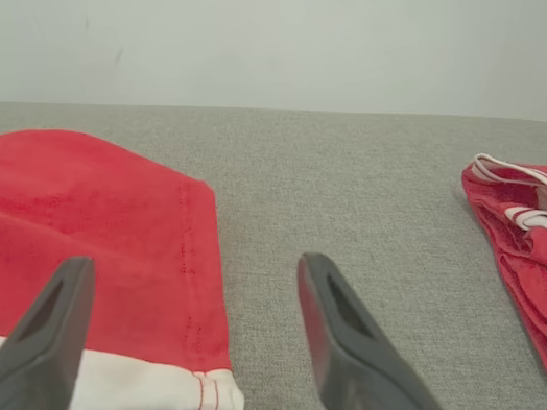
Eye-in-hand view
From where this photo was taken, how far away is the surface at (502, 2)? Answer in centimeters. 59.8 cm
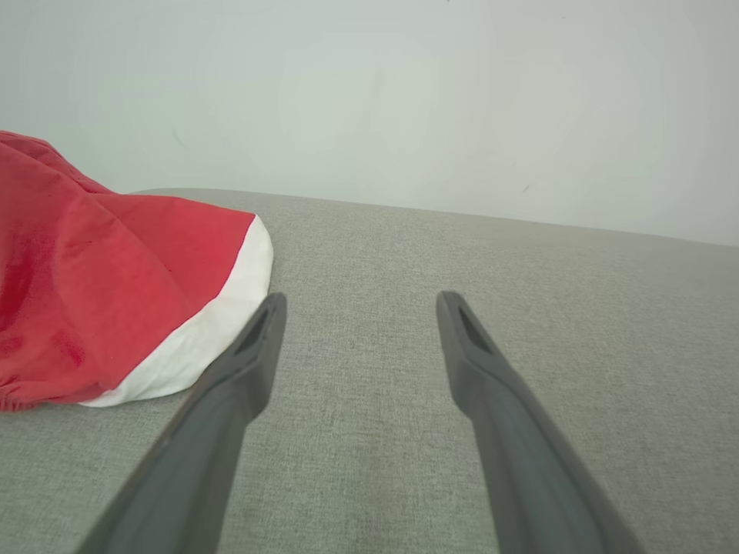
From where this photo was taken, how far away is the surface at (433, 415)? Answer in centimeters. 20.8 cm
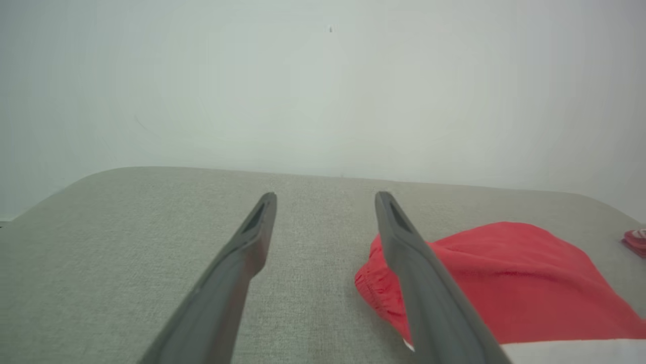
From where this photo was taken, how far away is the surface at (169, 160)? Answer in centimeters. 57.6 cm
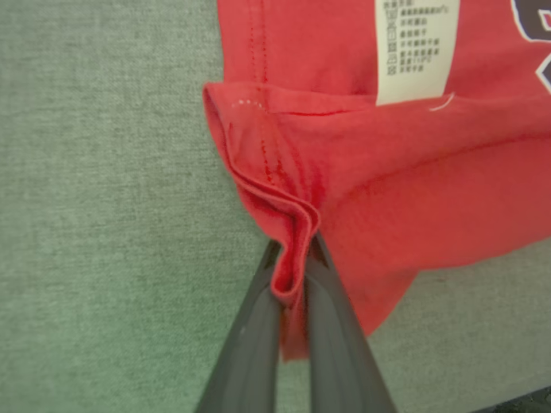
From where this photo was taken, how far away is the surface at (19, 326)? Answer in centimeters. 9.1 cm
